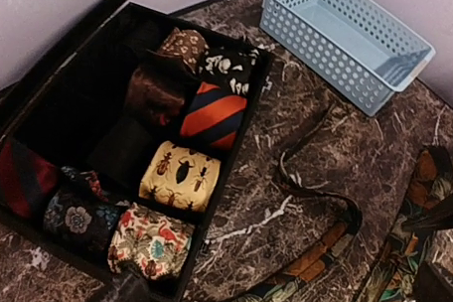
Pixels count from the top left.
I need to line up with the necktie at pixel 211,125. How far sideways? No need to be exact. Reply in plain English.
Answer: Taken left-right from the claw, the necktie at pixel 211,125 is located 3 inches to the left.
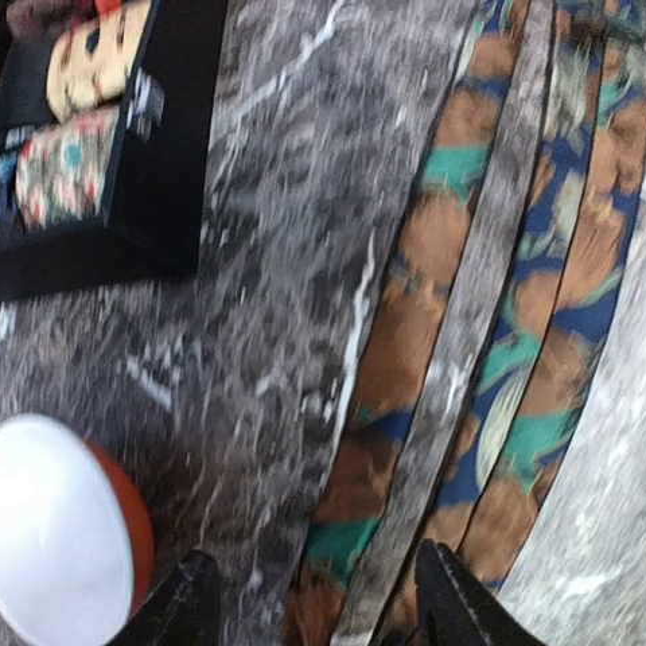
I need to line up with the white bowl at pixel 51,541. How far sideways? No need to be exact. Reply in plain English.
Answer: Taken left-right from the claw, the white bowl is located 5 inches to the left.
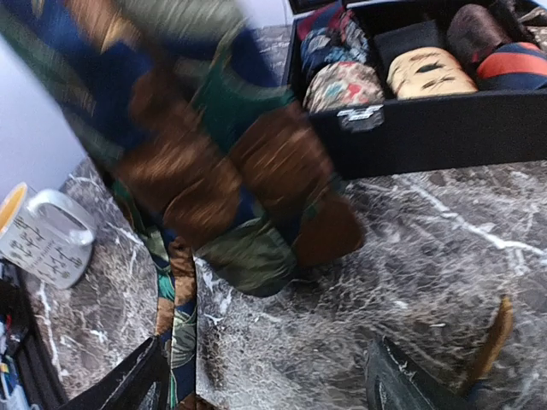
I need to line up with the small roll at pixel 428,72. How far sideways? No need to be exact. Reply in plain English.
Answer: Taken left-right from the claw, the small roll at pixel 428,72 is located 5 inches to the right.
